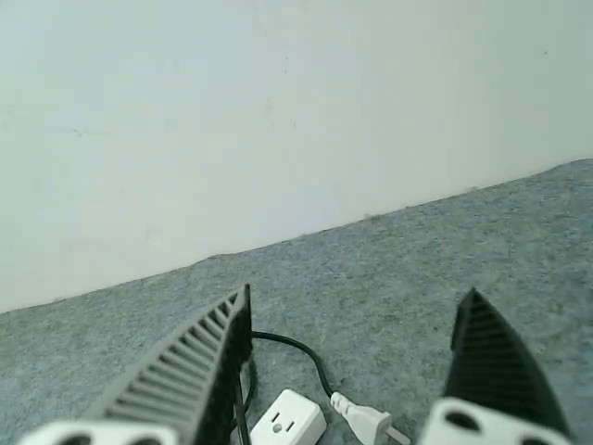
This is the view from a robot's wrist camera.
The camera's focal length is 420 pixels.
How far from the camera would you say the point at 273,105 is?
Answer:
roughly 0.420 m
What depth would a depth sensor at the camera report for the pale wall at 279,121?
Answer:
roughly 0.428 m
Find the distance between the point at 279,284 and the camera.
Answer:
roughly 0.407 m
